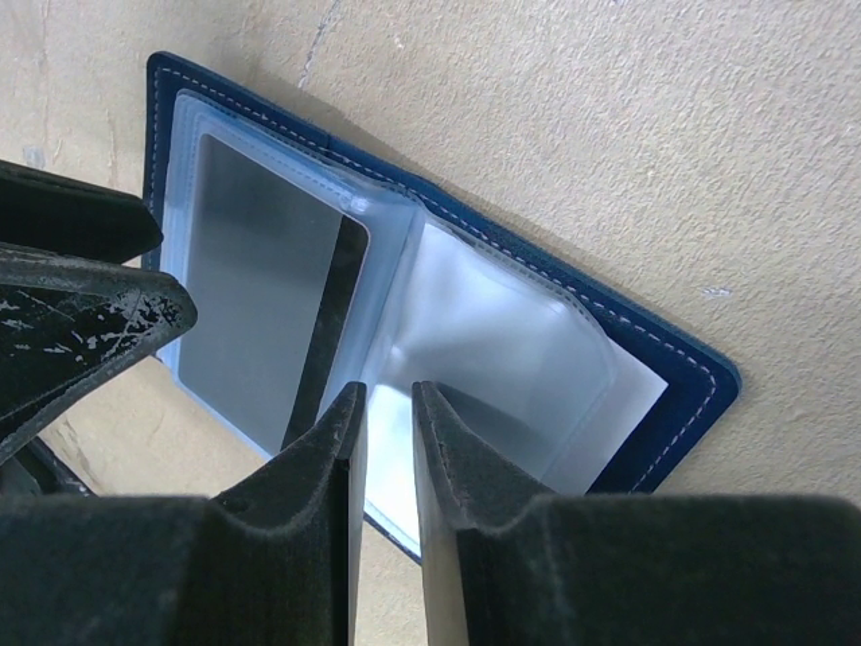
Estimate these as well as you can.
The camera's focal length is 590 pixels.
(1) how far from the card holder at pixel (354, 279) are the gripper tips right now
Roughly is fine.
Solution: ~3 centimeters
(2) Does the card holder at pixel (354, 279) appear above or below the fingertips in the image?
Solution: above
